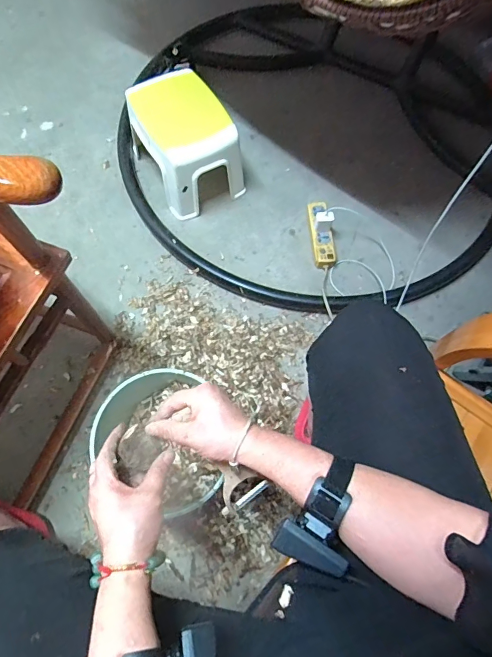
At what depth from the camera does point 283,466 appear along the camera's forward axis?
387 millimetres

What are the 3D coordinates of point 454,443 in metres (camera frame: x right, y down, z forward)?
(0.227, 0.125, 0.436)

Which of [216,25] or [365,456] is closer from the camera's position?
[365,456]

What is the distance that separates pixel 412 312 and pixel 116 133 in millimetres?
993

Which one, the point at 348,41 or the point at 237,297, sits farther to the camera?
the point at 348,41

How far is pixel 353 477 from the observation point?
0.379 meters

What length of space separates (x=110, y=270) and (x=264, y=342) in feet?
1.464

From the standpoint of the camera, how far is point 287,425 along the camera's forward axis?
0.893m

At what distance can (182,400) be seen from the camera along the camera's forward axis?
1.424 ft

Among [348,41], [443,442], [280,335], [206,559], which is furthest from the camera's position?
[348,41]

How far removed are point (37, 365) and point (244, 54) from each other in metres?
1.308

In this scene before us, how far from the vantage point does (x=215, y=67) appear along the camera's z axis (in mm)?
1513

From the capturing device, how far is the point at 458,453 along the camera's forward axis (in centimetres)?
43.1

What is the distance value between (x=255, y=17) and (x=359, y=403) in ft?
4.825

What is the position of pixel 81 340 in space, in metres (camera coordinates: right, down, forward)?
(-0.398, 0.030, 0.968)

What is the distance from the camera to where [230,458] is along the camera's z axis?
40.1 centimetres

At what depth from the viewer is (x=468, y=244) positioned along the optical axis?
3.662 ft

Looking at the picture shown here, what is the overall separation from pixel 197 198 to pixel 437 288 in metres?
0.677

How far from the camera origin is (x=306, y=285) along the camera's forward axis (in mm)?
1026

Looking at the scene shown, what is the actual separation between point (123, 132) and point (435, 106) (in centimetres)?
98.5

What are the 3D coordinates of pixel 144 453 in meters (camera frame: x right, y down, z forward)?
(-0.108, 0.133, 0.428)

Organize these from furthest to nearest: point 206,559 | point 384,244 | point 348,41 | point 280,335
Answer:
point 348,41, point 384,244, point 280,335, point 206,559

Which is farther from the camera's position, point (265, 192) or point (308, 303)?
point (265, 192)
